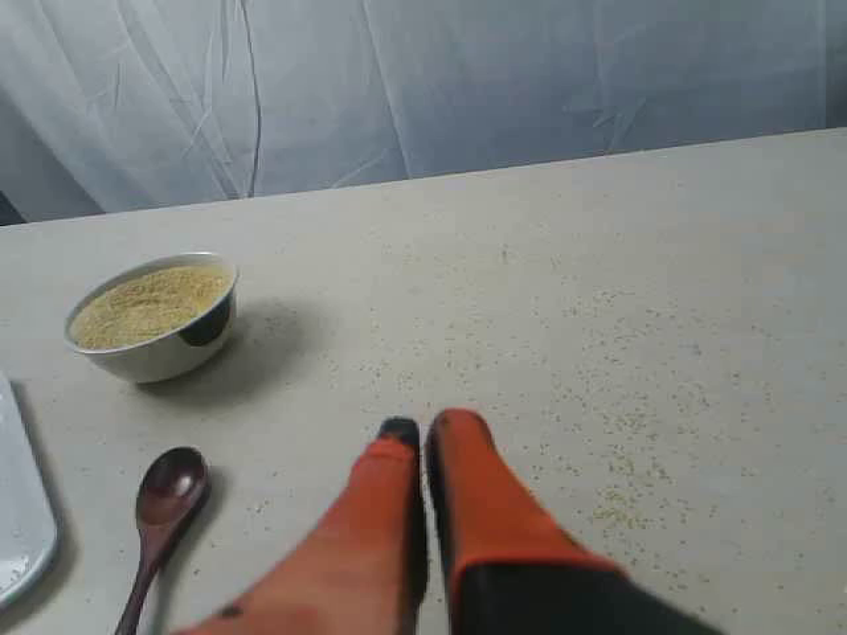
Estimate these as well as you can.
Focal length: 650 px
Tell me the gap between the fingertips and the wooden spoon @ 170,494.
A) 29.6 cm
B) 18.7 cm
A) 29.6 cm
If I wanted my jaws lined up with the bowl @ 152,349, how far would I slide sideways?
A) left: 17.3 cm
B) right: 17.3 cm
A) left: 17.3 cm
How far forward must the end effector still travel before its fingertips draw level with the bowl @ 152,349?
A) 3.9 cm
B) 14.8 cm
C) 7.6 cm
D) 28.8 cm
D) 28.8 cm
